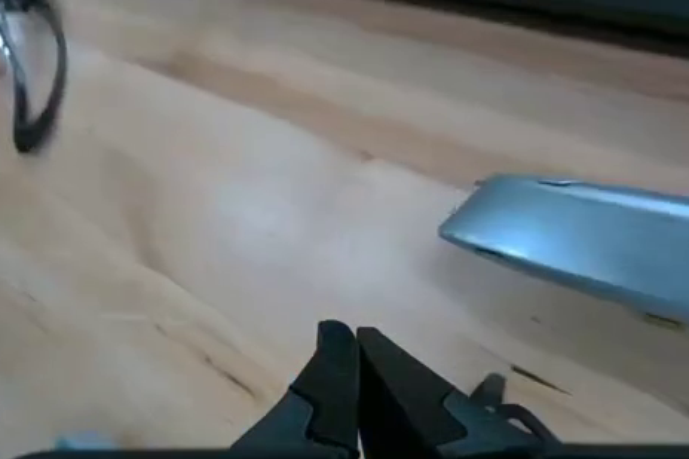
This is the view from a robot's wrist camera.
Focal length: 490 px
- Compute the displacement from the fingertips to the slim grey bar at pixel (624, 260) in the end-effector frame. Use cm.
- 7 cm to the right; 2 cm up; 2 cm forward
